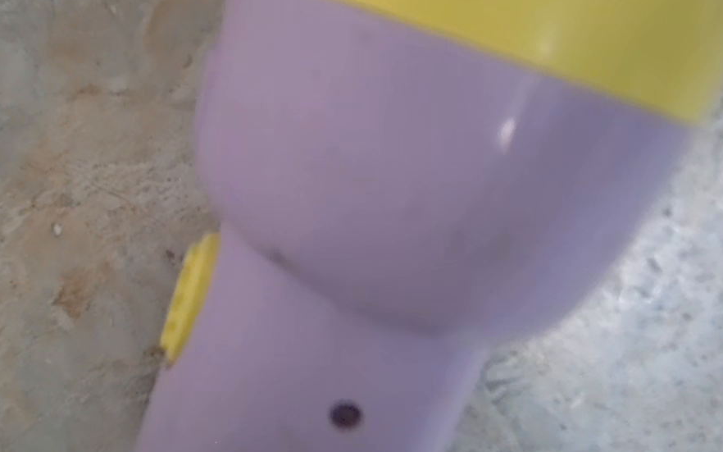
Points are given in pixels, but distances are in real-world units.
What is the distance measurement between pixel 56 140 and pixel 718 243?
10.2 centimetres

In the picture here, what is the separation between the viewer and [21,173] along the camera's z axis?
88 mm

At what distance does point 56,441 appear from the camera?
0.102 m

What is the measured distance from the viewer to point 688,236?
0.300 ft

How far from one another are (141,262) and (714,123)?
0.087 meters

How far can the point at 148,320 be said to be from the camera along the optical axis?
0.095m

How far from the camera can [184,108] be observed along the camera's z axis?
0.086 m

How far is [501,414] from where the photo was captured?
0.098m

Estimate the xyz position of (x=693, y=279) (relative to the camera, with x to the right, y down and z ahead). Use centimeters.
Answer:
(4.5, 0.6, 9.3)

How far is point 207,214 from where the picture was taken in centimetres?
9.0

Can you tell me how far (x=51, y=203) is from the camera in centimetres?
9.0

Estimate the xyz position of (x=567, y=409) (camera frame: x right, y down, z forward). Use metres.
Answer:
(0.030, 0.026, 0.098)

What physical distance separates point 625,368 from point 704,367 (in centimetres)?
1.0

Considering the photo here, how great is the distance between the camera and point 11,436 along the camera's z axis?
102 mm

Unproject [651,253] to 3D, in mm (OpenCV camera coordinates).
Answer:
(39, 3, 92)
